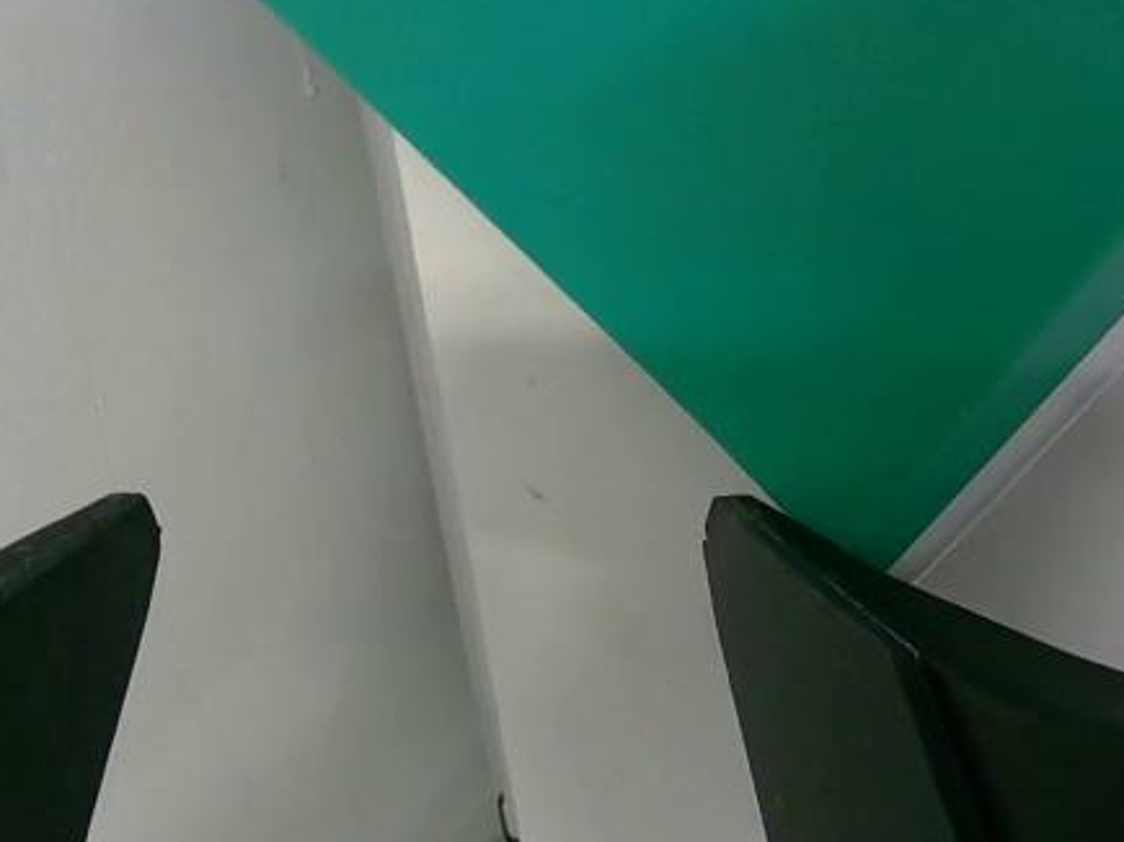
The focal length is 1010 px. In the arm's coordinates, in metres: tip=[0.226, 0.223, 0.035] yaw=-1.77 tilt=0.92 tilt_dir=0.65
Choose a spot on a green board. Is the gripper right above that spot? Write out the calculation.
Green board: pixel (853, 83)
Going straight down, the gripper lands at: (594, 449)
Offset right in the picture ≈ 0.044 m
Offset up in the picture ≈ 0.062 m
Picture right, in the arm's axes = (cos(yaw), sin(yaw)) = (cos(-1.77), sin(-1.77)) = (-0.198, -0.980)
Picture up, in the arm's axes = (-sin(yaw), cos(yaw)) = (0.980, -0.198)
Move = offset right × picture right + offset up × picture up = 0.044 × (-0.198, -0.980) + 0.062 × (0.980, -0.198) = (0.052, -0.055) m
Goal = tip + move = (0.226, 0.223) + (0.052, -0.055) = (0.278, 0.168) m
Length of the move = √(0.052² + (-0.055)²) = 0.076 m
Lined up (within 0.02 m)? 0.076 ≥ 0.02, so no
